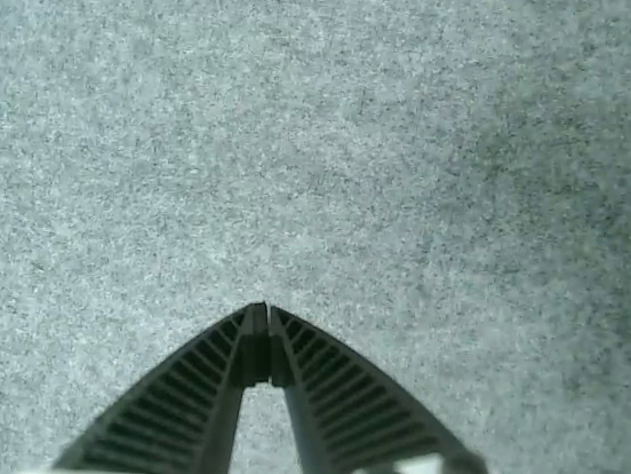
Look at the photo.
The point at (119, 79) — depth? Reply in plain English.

The point at (119, 79) is at a depth of 29.4 cm.

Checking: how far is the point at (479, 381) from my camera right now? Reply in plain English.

The photo places the point at (479, 381) at a depth of 27.2 cm.

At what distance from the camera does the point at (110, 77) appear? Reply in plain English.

In this image, the depth of the point at (110, 77) is roughly 29.5 cm.

